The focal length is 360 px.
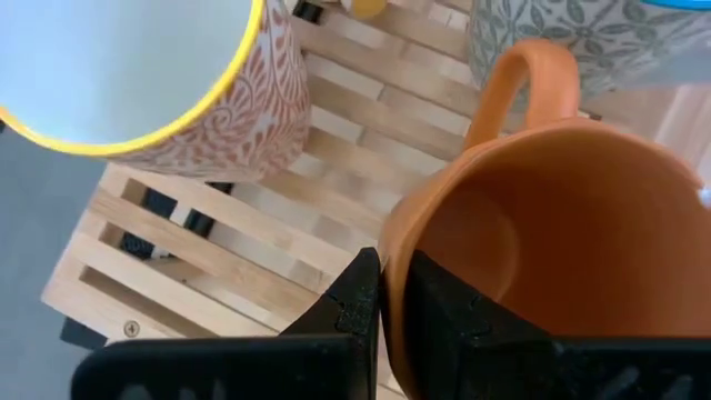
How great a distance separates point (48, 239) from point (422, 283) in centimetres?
140.8

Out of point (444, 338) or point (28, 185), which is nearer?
point (444, 338)

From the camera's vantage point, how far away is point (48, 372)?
40.44 inches

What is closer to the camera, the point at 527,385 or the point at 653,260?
the point at 527,385

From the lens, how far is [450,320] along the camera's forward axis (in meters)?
0.06

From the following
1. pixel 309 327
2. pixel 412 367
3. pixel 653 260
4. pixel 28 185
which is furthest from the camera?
pixel 28 185

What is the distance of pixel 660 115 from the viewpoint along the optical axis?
1.184 feet

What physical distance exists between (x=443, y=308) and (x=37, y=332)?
56.13 inches

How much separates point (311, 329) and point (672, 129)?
1.477 ft

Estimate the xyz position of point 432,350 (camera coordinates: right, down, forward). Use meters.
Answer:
(0.015, 0.030, 0.073)

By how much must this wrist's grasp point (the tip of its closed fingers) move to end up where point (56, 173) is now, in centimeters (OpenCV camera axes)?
(-96.7, -11.1, 101.5)

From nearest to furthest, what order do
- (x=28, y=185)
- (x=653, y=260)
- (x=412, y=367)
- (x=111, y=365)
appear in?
(x=111, y=365)
(x=412, y=367)
(x=653, y=260)
(x=28, y=185)

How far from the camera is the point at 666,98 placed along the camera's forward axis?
362 mm

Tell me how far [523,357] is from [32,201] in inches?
58.87

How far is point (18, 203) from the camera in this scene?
1.11 meters

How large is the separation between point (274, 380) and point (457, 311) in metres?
0.04

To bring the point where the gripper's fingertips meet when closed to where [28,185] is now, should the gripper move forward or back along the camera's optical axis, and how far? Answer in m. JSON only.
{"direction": "forward", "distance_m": 1.012}

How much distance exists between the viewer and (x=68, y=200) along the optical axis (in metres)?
1.11

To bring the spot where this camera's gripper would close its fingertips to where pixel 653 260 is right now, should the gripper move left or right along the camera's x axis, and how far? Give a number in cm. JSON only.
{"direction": "right", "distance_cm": 8.4}

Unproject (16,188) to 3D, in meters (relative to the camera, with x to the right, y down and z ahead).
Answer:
(-1.079, -0.046, 1.121)

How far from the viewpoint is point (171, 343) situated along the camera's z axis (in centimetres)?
3.5

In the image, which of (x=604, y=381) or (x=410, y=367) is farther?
(x=410, y=367)

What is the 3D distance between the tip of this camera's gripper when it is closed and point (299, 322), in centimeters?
5.1

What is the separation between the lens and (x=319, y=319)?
64 mm

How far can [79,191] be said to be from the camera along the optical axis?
1114mm

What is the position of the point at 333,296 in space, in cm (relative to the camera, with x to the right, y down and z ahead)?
(-0.5, 1.9, 7.3)
